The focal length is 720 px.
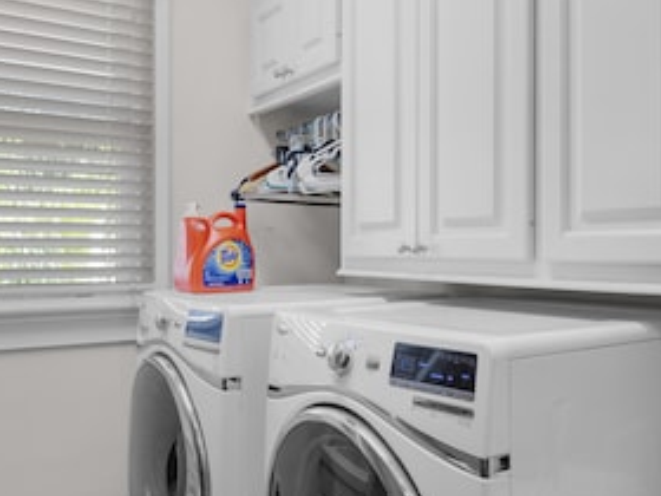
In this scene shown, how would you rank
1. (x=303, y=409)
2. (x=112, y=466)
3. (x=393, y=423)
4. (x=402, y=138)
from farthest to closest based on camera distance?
(x=112, y=466), (x=402, y=138), (x=303, y=409), (x=393, y=423)

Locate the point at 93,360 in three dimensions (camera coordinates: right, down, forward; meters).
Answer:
(-0.72, 0.35, 2.24)

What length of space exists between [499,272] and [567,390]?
0.43 m

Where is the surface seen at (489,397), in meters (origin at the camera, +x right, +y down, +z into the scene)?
(0.23, 0.22, 1.03)

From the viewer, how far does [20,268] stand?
2.13 meters

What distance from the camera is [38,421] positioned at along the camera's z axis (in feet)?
7.08

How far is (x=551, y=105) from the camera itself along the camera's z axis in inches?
54.1

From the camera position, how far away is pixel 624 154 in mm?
1241

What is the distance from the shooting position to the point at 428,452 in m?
1.11

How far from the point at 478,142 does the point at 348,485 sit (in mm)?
760

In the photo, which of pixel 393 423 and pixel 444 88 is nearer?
pixel 393 423

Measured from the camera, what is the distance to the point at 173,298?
194 centimetres

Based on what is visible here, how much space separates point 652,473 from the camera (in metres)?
1.25

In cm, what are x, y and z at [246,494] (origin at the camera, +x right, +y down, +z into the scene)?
(-18, 54, 157)

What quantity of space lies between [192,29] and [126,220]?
679 millimetres

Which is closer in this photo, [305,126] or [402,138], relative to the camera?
[402,138]

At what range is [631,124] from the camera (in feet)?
4.03

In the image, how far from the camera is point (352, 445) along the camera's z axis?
50.4 inches

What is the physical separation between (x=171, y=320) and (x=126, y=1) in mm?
1102

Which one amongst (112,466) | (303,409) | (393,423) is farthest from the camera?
(112,466)

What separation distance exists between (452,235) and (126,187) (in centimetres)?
115

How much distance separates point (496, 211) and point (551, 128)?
0.71 ft

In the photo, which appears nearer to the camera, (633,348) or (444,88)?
(633,348)
